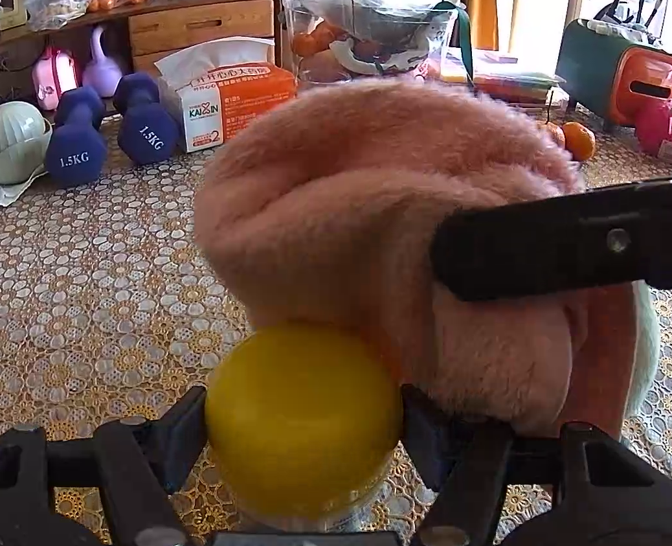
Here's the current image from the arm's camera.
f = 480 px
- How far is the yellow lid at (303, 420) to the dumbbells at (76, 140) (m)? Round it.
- About 0.42 m.
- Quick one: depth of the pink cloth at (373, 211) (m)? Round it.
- The camera is 0.12 m from the pink cloth at (373, 211).
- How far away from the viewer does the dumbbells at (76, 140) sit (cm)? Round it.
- 41 cm from the camera.
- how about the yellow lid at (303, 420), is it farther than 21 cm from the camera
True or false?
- false
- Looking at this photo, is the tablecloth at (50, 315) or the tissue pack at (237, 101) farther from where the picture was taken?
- The tissue pack is more distant.
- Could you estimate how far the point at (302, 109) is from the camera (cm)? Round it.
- Its depth is about 13 cm.
